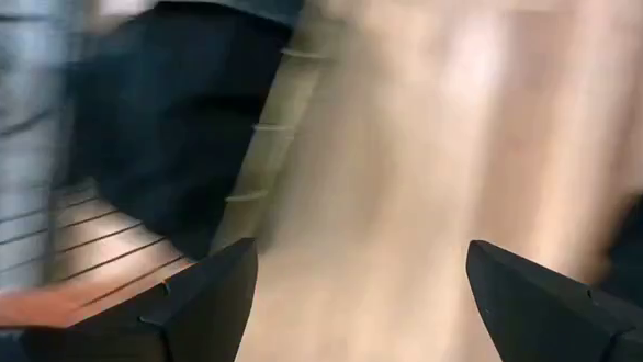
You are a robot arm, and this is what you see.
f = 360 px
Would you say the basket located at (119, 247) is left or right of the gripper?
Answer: left
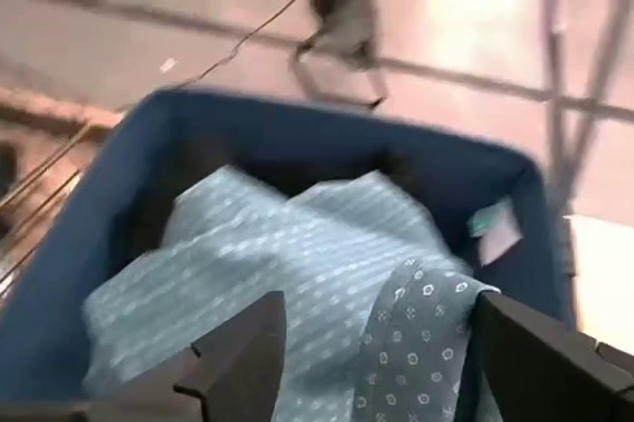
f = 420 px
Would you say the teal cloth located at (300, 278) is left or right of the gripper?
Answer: left
